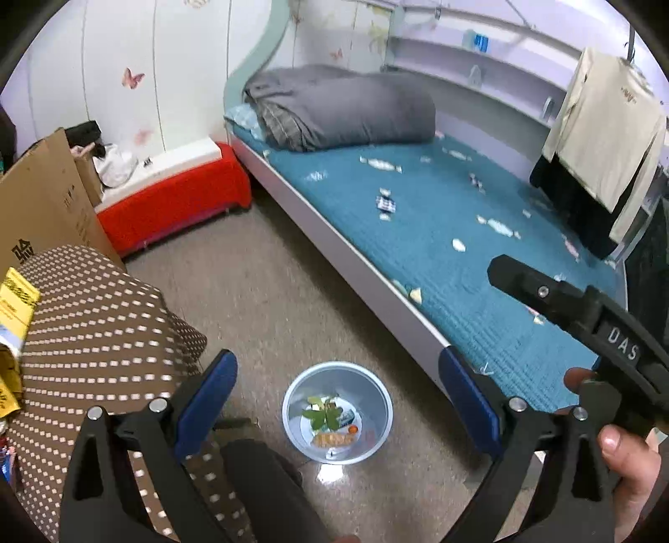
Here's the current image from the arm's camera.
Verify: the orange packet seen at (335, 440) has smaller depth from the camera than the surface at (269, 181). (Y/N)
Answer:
Y.
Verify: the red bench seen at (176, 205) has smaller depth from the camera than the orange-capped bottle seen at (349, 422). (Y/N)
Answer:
N.
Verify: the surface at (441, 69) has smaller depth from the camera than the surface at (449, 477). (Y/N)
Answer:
N.
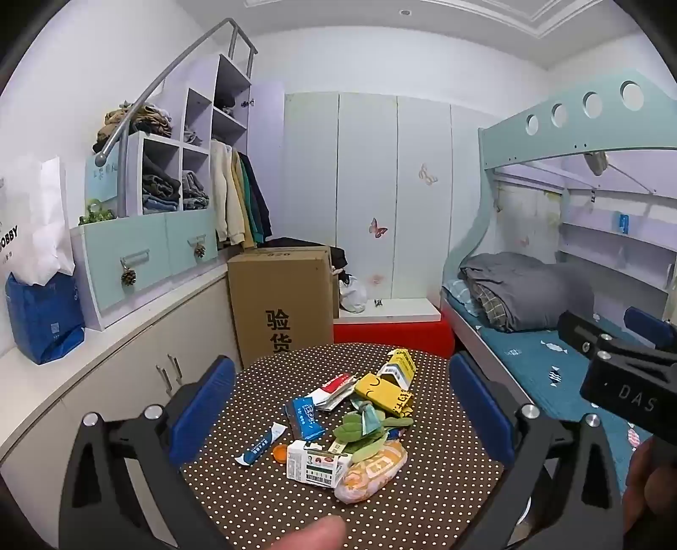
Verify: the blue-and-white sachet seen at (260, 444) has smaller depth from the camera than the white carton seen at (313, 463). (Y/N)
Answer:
N.
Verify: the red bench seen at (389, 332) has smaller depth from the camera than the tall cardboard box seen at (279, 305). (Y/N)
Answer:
N.
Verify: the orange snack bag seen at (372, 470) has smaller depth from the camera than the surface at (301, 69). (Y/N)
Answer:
Y.
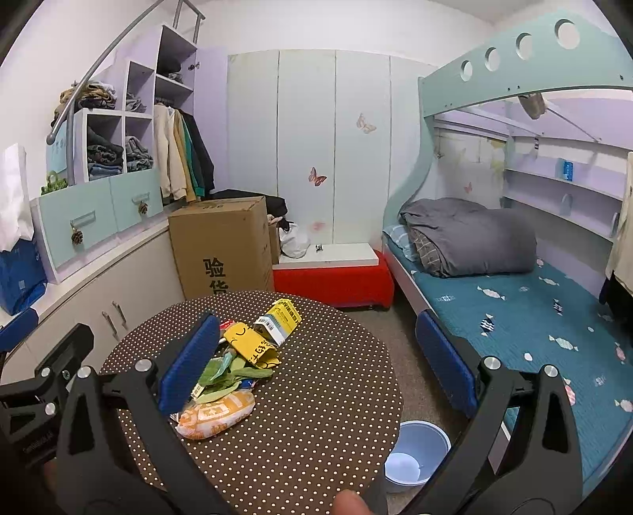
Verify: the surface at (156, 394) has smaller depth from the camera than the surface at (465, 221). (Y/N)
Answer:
Y.
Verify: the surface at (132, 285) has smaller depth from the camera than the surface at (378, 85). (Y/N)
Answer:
Y.
